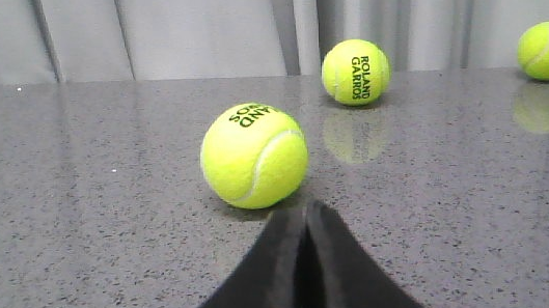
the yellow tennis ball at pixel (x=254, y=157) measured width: 6.7 centimetres
